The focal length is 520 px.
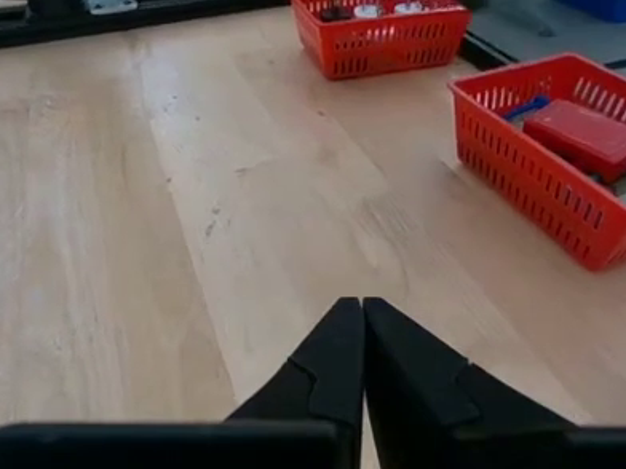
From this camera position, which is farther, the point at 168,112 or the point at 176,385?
the point at 168,112

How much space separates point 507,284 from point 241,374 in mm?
152

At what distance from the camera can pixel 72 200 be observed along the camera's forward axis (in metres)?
0.35

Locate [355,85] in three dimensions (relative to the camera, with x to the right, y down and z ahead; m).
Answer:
(0.038, -0.135, 0.468)

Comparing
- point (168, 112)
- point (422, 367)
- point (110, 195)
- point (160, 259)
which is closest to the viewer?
point (422, 367)

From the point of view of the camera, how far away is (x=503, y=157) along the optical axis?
1.043 feet

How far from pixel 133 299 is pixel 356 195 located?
155 millimetres

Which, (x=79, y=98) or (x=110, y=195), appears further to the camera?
(x=79, y=98)

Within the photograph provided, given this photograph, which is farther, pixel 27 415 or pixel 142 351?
pixel 142 351

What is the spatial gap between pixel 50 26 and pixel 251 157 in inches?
12.78

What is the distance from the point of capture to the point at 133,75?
1.600ft

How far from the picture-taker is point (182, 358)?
0.833 ft

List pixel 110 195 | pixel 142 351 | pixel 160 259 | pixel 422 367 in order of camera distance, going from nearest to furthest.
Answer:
pixel 422 367
pixel 142 351
pixel 160 259
pixel 110 195

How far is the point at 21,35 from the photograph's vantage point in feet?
1.77

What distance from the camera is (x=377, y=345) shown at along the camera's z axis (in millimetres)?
85

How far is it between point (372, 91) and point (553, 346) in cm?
27.8

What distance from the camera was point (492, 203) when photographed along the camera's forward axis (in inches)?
13.39

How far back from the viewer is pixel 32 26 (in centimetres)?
53.7

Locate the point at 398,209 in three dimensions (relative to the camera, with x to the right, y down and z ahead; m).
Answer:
(0.055, -0.016, 0.336)

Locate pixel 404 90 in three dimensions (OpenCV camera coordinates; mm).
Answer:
(81, -128, 458)

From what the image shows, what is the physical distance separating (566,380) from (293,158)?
228 millimetres

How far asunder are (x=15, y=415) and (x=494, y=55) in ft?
1.49

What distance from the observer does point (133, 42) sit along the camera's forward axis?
552mm
